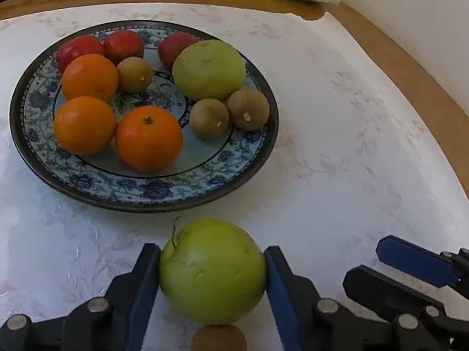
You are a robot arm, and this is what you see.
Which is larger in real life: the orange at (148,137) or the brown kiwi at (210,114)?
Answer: The orange
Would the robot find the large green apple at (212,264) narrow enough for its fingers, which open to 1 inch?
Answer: No
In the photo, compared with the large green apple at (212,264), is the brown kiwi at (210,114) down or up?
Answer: Up
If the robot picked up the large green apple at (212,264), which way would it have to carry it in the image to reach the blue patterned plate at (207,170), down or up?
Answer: Up
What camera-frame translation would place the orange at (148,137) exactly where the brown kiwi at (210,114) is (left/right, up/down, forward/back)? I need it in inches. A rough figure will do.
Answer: Right: 1 inch, then up: 1 inch, then forward: 1 inch
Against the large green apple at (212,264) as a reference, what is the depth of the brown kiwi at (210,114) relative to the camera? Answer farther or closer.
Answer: Farther
